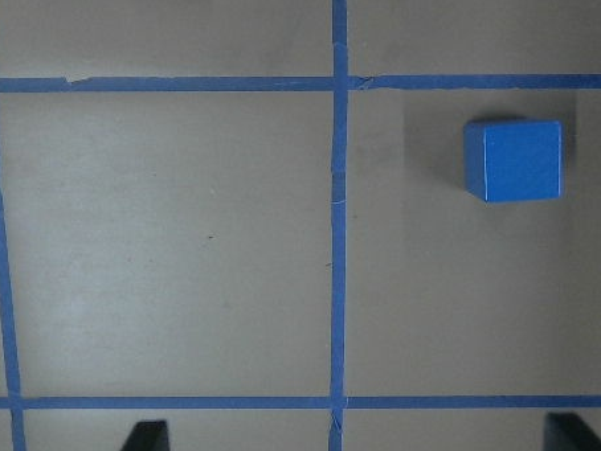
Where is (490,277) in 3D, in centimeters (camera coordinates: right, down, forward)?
(14.0, 3.8, 45.0)

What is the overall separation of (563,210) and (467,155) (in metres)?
0.09

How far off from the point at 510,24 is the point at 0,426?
1.580 feet

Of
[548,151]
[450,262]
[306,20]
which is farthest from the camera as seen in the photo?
[450,262]

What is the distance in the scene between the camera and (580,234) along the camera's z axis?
1.453 feet

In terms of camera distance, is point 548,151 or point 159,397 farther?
point 159,397

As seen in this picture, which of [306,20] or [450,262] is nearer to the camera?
[306,20]

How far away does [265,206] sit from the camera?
0.44 metres

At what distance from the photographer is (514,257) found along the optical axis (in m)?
0.45

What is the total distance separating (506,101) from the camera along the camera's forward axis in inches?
16.69

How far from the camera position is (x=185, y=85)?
0.43 metres

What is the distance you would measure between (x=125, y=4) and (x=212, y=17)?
0.06 meters

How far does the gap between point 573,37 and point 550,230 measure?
0.14 meters

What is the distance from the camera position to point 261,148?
43.4 centimetres

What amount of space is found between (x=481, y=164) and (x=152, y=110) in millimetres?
228

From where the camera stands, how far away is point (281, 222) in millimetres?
445

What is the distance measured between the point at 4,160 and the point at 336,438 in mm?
322

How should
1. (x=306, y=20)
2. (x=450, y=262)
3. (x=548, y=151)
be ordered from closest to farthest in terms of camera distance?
(x=548, y=151), (x=306, y=20), (x=450, y=262)

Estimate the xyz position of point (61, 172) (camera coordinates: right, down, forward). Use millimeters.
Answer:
(-171, -38, 440)

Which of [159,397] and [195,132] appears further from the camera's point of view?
[159,397]

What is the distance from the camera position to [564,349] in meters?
0.46

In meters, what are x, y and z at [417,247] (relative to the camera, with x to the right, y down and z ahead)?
(0.086, 0.016, 0.447)

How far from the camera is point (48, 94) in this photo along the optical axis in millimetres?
428
